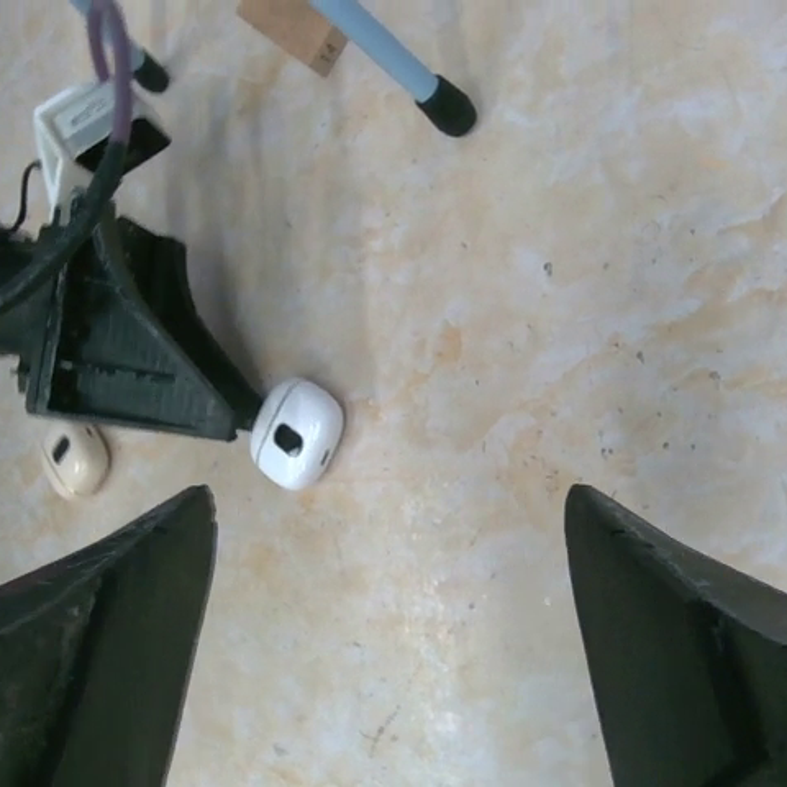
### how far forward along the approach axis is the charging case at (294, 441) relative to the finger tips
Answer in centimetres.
13.1

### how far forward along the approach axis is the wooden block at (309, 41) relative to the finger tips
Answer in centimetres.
30.5

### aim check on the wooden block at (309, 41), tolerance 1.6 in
no

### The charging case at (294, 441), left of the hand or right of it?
left

